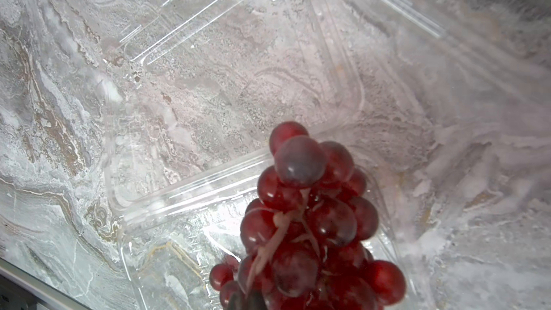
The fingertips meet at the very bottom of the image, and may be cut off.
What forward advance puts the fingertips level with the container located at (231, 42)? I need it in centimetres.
13.5cm
